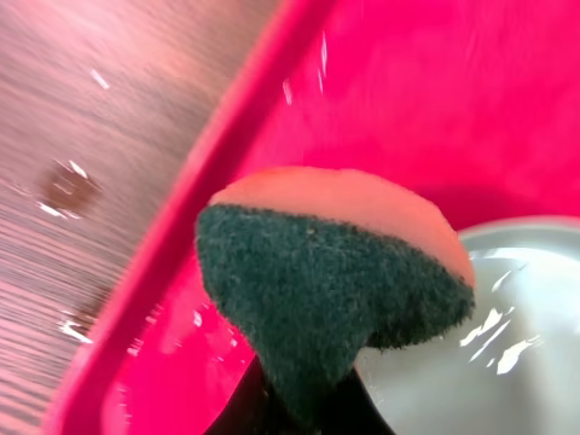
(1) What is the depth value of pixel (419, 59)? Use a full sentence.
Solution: Relative to the camera, pixel (419, 59) sits at a depth of 14.3 centimetres.
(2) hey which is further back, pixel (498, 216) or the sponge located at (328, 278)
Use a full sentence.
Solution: From the camera's viewpoint, the farther of pixel (498, 216) and the sponge located at (328, 278) is pixel (498, 216).
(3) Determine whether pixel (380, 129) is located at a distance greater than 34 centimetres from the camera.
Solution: Nope.
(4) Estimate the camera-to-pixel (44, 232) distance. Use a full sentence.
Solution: Pixel (44, 232) lies at roughly 14.3 centimetres from the camera.
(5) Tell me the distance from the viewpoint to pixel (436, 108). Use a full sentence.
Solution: Pixel (436, 108) appears at a camera distance of 14.5 centimetres.
